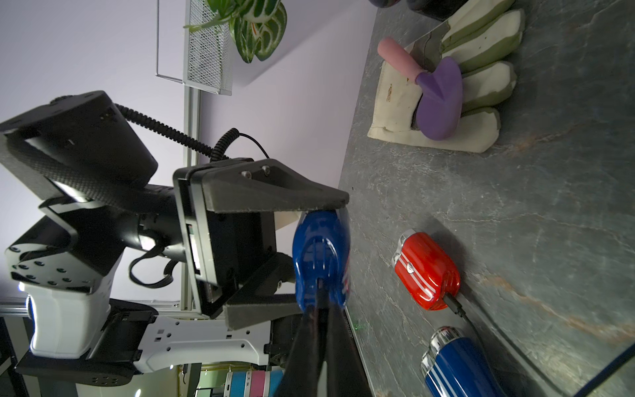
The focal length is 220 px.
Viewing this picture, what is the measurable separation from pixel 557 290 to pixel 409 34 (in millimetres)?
350

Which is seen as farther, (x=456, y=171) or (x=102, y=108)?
(x=456, y=171)

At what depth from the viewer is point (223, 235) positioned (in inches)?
5.71

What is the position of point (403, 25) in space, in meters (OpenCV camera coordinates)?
(0.138, -0.255, 0.364)

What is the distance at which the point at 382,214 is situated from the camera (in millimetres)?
358

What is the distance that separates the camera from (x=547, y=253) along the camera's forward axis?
0.476ft

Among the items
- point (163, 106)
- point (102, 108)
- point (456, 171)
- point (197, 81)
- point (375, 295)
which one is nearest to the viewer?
point (102, 108)

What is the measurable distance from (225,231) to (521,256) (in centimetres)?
20.8

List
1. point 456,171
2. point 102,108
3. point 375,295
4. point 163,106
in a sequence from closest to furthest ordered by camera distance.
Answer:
point 102,108
point 456,171
point 375,295
point 163,106

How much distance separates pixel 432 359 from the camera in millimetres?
184

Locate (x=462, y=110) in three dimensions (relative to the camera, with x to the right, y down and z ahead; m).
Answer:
(0.136, -0.073, 0.211)

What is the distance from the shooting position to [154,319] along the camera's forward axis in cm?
36.6

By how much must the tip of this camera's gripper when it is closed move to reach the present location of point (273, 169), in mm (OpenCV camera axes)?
(-32, -65, 55)

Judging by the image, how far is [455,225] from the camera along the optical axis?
21.8 cm

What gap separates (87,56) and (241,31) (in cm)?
50.6

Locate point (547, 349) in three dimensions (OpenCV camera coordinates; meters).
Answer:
(0.143, 0.092, 0.139)

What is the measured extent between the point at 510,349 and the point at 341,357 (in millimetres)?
172

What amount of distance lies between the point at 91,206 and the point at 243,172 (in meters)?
0.11

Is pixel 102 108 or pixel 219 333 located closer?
pixel 102 108

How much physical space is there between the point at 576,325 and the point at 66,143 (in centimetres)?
30.7

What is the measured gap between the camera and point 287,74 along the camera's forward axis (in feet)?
1.74

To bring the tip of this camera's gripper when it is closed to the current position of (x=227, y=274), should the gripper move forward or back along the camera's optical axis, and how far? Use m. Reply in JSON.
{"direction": "forward", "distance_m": 0.055}

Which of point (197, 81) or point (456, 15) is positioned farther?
point (197, 81)

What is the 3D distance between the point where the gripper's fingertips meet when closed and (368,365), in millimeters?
324

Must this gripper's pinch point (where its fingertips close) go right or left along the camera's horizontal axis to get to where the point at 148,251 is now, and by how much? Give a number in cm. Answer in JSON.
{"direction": "left", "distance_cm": 12.7}

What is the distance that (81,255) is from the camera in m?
0.15

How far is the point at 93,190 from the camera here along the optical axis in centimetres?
13.4
